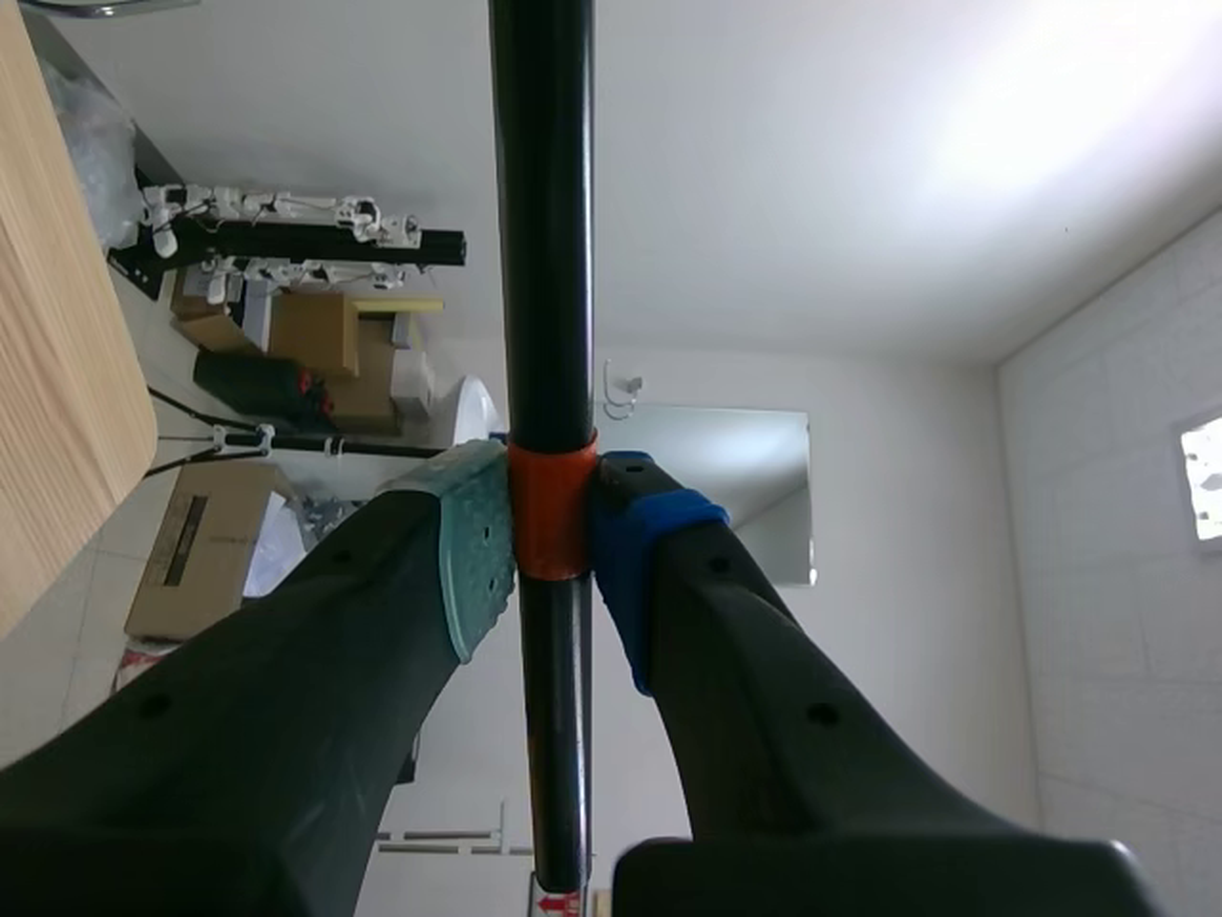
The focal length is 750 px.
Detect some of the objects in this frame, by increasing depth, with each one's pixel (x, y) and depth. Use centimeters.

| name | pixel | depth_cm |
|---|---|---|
| clear plastic bag | [100, 138] | 147.5 |
| cardboard box | [197, 568] | 193.4 |
| cardboard box | [205, 325] | 197.5 |
| cardboard box | [316, 331] | 219.5 |
| cardboard box | [363, 404] | 231.6 |

